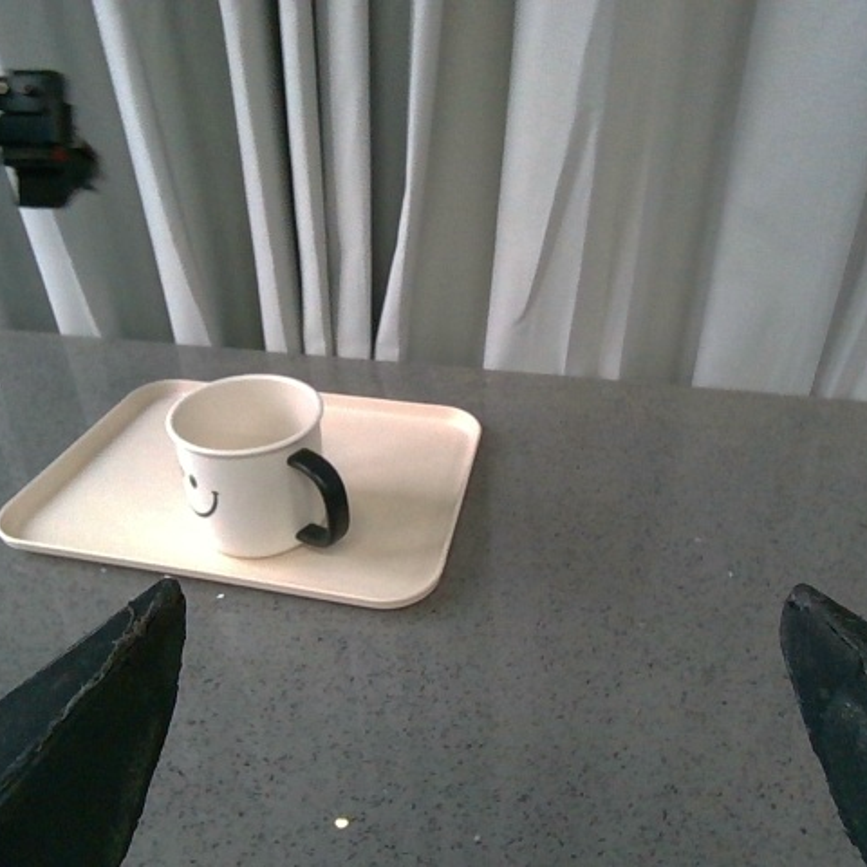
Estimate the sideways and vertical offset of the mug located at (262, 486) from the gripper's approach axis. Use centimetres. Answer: It's 10.3 cm to the left and 16.1 cm down.
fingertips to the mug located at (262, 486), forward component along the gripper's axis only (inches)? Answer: Something like 10.7 in.
